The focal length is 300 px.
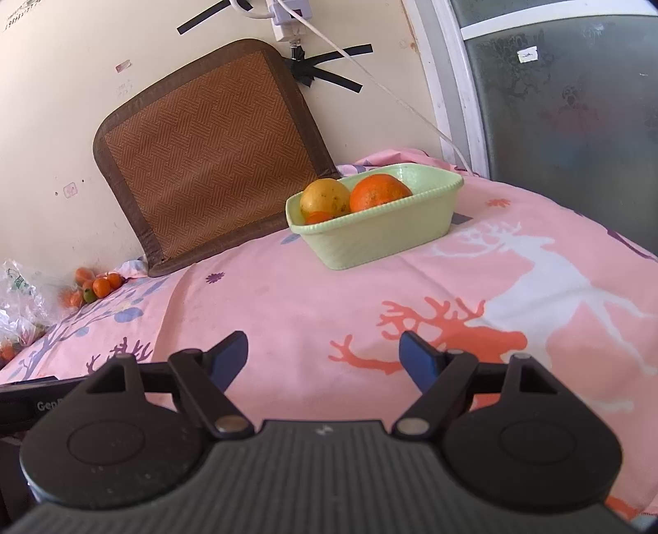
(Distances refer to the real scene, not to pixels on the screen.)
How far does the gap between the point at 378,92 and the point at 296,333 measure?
1.657 ft

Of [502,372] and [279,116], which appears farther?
[279,116]

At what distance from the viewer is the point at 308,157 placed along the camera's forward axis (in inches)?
20.45

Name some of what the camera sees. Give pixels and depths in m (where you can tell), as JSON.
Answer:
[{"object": "pale green basket", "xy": [383, 242], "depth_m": 0.273}, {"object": "yellow fruit", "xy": [325, 197], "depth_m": 0.346}, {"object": "brown woven mat", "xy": [210, 156], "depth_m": 0.487}, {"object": "crumpled clear plastic bag", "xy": [19, 304]}, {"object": "wall", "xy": [65, 229], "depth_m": 0.476}, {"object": "white cable", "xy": [391, 90]}]

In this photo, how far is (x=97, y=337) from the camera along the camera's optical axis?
31.2cm

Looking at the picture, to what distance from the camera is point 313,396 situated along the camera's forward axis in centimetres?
16.8

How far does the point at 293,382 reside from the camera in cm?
18.1

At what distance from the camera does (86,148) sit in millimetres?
432

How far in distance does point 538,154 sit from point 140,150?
2.185 feet

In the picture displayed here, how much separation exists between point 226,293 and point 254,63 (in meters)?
0.395

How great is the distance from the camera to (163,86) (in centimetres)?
42.0

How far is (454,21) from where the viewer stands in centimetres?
36.9

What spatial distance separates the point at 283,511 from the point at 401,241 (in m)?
0.260

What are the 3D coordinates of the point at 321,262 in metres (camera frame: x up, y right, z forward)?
(0.002, 0.001, 0.317)

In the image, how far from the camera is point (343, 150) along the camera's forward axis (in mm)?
553

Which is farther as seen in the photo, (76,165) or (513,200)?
(76,165)

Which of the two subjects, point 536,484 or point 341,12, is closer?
point 536,484

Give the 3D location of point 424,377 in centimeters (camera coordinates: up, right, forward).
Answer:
(-4.2, 3.8, 10.4)
